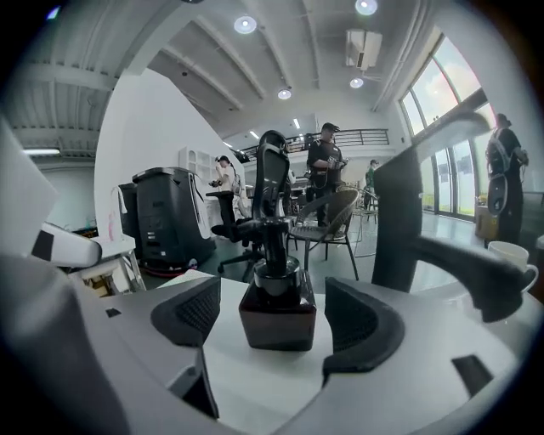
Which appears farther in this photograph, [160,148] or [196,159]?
[196,159]

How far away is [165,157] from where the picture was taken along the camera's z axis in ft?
6.01

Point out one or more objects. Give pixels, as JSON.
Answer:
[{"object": "soap dispenser", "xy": [276, 302]}]

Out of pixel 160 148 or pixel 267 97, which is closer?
pixel 160 148

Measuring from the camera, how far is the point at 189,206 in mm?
1154

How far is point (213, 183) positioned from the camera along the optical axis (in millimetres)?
2210

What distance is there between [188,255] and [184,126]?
278.5 cm

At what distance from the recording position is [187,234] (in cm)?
108.7

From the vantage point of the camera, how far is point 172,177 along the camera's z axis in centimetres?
96.2

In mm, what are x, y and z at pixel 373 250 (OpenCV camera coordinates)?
(1172, 400, 1204)

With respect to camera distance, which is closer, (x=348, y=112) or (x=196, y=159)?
(x=196, y=159)

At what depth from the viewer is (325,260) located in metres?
1.18

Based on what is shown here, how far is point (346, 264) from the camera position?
1034mm

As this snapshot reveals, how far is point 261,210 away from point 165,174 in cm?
91.7

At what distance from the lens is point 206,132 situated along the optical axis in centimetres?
279.5

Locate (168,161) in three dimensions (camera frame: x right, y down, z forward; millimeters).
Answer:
(-1896, -1011, 1920)

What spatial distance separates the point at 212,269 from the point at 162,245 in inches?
20.27

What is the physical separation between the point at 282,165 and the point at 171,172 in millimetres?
982
